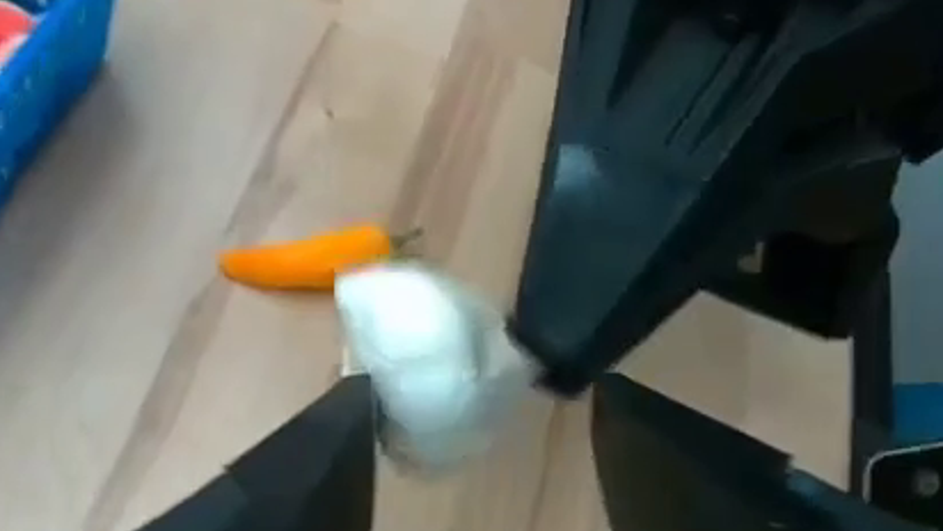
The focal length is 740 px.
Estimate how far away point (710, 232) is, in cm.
12.1
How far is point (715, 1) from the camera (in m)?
0.123
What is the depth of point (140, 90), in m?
0.249
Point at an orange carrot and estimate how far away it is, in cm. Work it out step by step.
Pixel: (294, 266)
Endpoints: (232, 279), (400, 247)
Size in pixels = sqrt((400 - 232)^2 + (279 - 247)^2) = 171 px
Actual size: about 5.4 cm
Depth = focal length * actual size / size in pixels = 740 * 5.4 / 171 = 23.4 cm
